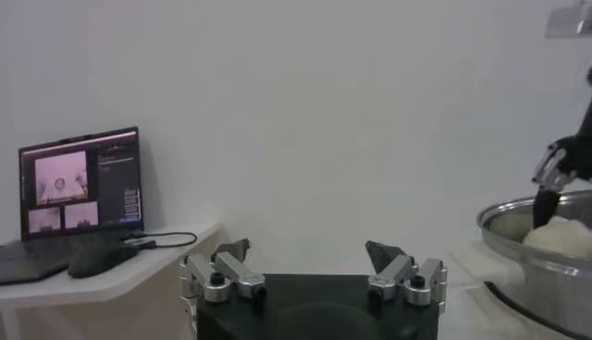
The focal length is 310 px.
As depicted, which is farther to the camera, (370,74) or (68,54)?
(68,54)

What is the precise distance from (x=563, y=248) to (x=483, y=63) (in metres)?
0.397

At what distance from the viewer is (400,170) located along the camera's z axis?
0.648 meters

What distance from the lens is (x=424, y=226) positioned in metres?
0.649

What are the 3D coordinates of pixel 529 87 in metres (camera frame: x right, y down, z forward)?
(0.457, -0.166, 0.593)

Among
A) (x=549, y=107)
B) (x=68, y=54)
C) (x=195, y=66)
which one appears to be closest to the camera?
(x=549, y=107)

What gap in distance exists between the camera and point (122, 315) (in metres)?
0.790

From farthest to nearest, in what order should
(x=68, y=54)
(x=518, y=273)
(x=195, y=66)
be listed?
(x=68, y=54) > (x=195, y=66) > (x=518, y=273)

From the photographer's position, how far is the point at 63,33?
76.4 cm

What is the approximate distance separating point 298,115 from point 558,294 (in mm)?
523

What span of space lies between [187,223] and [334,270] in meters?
0.367

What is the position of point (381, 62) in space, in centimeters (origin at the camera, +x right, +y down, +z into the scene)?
(17.7, -23.0, 64.0)

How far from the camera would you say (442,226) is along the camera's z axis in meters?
0.642

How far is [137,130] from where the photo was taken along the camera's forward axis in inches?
27.89

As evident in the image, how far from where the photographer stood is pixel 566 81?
580mm

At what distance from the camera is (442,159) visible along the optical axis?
2.073 ft

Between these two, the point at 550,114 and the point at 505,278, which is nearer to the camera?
the point at 505,278

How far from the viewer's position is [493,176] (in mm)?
617

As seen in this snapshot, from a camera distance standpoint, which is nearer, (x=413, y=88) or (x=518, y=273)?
(x=518, y=273)

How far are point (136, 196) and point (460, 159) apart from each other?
0.721m

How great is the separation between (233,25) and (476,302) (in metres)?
0.690

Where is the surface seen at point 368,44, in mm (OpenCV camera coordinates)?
(151, -268, 642)

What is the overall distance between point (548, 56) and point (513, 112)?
0.119 metres
